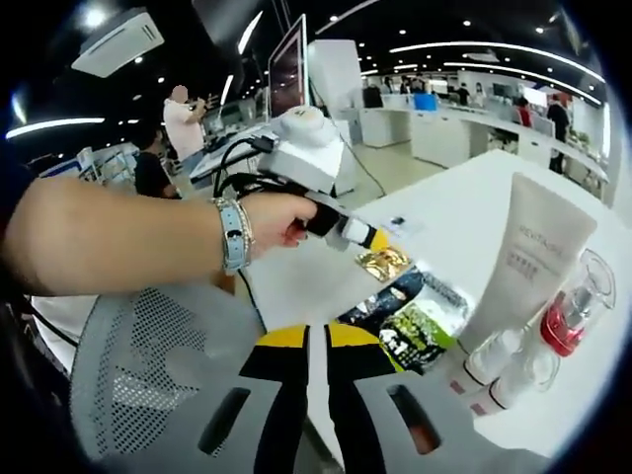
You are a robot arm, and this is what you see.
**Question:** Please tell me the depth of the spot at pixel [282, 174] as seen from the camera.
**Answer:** 173 millimeters.

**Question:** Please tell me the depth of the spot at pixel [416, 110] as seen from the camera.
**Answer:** 2265 millimeters.

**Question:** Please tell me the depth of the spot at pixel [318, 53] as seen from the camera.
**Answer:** 2913 millimeters.

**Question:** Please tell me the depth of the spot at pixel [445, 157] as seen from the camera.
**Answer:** 2205 millimeters.

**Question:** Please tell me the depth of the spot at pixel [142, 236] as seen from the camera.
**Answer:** 108 millimeters.

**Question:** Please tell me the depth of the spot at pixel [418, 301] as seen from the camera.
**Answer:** 223 millimeters.

